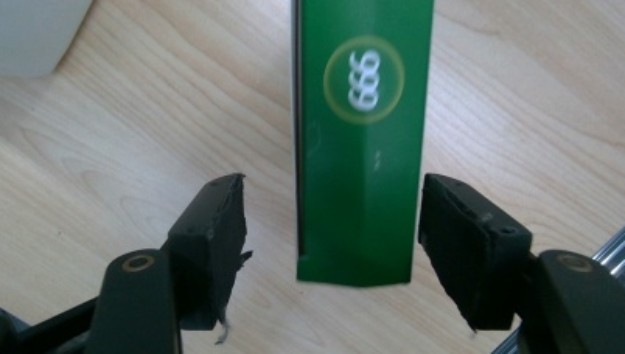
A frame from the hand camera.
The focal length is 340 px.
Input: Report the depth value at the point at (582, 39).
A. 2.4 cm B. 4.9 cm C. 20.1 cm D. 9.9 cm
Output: C
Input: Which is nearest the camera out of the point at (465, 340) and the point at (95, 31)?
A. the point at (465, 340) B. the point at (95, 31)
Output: B
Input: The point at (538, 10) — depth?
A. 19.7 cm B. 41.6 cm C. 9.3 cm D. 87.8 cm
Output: A
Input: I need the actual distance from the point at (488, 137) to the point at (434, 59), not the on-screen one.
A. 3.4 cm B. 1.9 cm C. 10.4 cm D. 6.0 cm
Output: D
